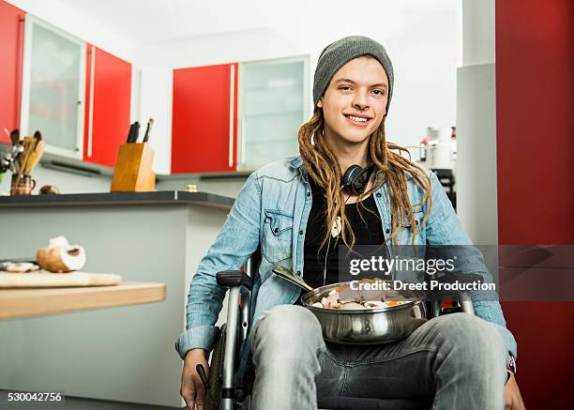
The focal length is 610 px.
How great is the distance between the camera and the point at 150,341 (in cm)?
250

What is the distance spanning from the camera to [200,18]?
175 inches

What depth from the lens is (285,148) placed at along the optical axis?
4547mm

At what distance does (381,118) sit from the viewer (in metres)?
1.48

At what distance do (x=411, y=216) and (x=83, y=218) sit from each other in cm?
167

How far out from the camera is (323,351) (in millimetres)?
1108

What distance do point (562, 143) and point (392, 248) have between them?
74 centimetres

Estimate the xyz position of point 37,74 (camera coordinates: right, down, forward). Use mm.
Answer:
(-1607, -838, 3926)

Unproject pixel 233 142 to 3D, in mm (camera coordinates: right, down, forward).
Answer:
(-414, -482, 4688)

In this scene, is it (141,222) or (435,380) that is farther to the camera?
(141,222)

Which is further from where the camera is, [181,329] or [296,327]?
[181,329]

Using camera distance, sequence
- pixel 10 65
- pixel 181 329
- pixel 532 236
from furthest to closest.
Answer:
1. pixel 10 65
2. pixel 181 329
3. pixel 532 236

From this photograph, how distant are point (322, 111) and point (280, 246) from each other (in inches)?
15.0

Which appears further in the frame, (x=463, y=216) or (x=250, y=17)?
(x=250, y=17)

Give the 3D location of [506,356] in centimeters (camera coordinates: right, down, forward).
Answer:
(37, 25, 102)

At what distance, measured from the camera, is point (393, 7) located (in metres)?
4.17

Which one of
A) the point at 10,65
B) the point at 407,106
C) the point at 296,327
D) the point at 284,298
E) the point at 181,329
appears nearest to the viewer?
the point at 296,327

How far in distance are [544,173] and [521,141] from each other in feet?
0.39

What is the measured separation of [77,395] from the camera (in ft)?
8.54

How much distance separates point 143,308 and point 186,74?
2743 mm

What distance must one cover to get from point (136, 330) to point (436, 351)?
5.62ft

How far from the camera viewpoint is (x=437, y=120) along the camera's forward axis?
4.30 metres

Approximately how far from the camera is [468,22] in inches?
83.3
